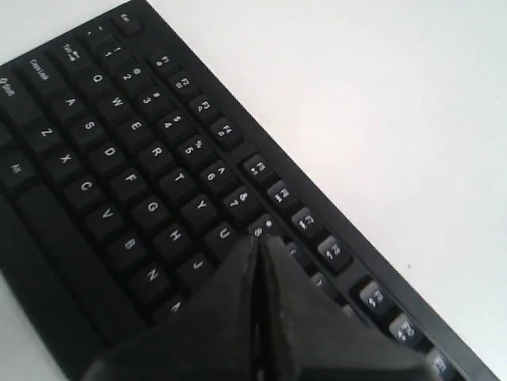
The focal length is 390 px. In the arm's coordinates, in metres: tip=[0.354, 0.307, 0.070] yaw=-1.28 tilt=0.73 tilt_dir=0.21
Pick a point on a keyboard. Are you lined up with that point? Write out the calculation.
Keyboard: pixel (138, 170)
Where the gripper would land, going straight down: (242, 298)
Error right in the image ~ -0.054 m
Error up in the image ~ 0.062 m
Image right, in the arm's axes = (cos(yaw), sin(yaw)) = (cos(-1.28), sin(-1.28)) = (0.287, -0.958)
Image up, in the arm's axes = (-sin(yaw), cos(yaw)) = (0.958, 0.287)
Move = error right * image right + error up * image up = -0.054 * (0.287, -0.958) + 0.062 * (0.958, 0.287) = (0.044, 0.070) m
Goal = tip + move = (0.354, 0.307) + (0.044, 0.070) = (0.398, 0.377) m
Length of the move = sqrt(0.044**2 + 0.070**2) = 0.083 m
Lined up (within 0.02 m)? 0.083 >= 0.02, so no
